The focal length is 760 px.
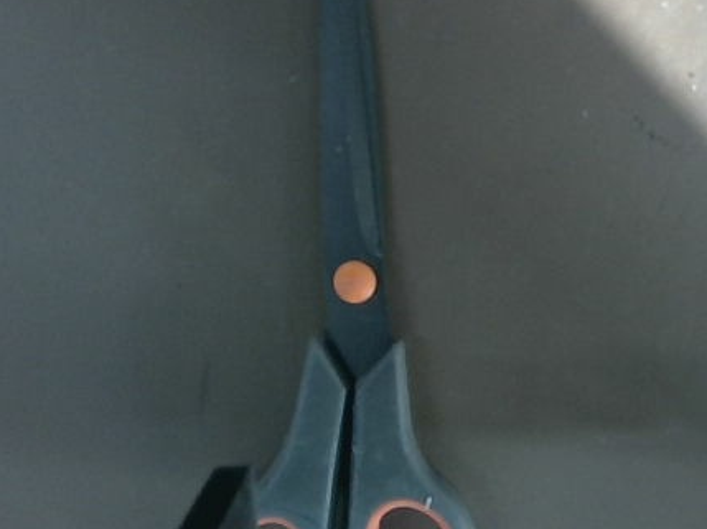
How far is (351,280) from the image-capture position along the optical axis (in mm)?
166

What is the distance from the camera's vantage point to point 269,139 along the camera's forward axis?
0.17 metres

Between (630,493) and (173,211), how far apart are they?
4.76 inches

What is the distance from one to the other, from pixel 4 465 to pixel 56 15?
0.346 ft

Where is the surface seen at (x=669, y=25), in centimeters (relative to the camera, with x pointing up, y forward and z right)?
(5.0, 15.4, 6.5)

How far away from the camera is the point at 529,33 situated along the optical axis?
159 millimetres

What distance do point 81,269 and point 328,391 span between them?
0.214 ft

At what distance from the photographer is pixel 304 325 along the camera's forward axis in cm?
17.6

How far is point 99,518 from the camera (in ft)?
0.61

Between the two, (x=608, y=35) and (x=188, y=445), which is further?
(x=188, y=445)

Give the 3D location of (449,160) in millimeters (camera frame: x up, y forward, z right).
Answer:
(22, 164, 21)

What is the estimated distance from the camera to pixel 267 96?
0.563ft

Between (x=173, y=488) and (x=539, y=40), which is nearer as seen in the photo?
(x=539, y=40)

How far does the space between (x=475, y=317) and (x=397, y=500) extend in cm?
4.4

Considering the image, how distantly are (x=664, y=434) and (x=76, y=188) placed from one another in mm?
144

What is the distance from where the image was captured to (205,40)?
0.567 ft

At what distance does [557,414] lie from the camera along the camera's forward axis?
0.17 metres

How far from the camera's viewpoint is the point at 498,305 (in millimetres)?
165

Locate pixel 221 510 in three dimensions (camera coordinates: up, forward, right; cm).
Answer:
(-3.9, 12.1, -2.1)

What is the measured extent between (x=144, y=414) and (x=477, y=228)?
89 mm
